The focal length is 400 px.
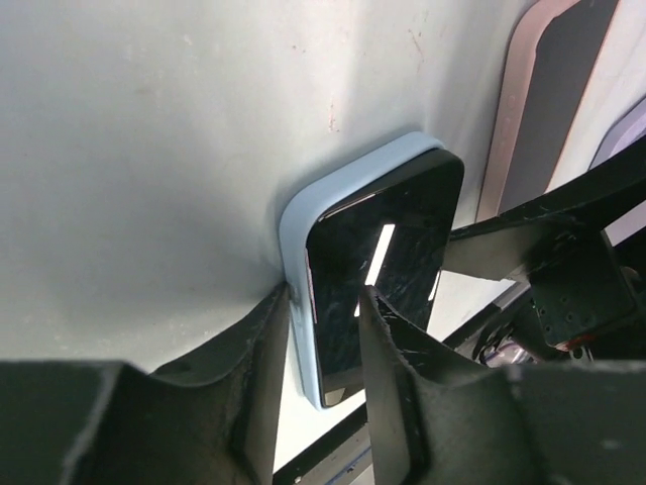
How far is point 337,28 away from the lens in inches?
4.09

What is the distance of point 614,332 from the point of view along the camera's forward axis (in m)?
0.186

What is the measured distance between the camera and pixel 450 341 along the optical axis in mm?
408

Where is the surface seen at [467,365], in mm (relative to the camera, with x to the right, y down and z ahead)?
(27, 23, 74)

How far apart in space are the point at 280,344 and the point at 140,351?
0.137 ft

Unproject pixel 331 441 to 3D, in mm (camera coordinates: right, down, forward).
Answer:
(4, 153, 308)

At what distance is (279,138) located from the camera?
0.111 m

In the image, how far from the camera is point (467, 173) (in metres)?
0.206

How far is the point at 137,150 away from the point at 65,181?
0.016m

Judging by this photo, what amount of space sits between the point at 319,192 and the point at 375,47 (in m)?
0.046

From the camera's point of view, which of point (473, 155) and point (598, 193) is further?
point (473, 155)

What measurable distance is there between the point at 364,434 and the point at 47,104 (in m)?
0.344

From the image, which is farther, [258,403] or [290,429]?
[290,429]

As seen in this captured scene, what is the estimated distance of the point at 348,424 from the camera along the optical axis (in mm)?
314

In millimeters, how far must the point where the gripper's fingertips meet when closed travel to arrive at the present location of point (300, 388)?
84

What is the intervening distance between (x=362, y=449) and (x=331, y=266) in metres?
0.290

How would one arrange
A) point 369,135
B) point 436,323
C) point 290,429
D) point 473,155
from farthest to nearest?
point 436,323 → point 290,429 → point 473,155 → point 369,135

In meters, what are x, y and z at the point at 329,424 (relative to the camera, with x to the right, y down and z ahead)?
(0.002, 0.126, 0.276)

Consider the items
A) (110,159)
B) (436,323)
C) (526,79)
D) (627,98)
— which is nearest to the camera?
(110,159)

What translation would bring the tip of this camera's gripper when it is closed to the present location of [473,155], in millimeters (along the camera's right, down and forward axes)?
(77, -63, 50)

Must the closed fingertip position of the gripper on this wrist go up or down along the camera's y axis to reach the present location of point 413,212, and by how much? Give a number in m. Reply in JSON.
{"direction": "up", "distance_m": 0.030}

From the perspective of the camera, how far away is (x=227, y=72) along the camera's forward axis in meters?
0.090

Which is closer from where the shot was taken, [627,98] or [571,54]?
[571,54]

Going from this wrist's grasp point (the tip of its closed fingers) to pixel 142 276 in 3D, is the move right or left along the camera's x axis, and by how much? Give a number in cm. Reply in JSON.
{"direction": "left", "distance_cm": 4.7}

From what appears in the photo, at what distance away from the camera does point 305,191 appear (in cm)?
12.6

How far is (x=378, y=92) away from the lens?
127 millimetres

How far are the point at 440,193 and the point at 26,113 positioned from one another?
5.04 inches
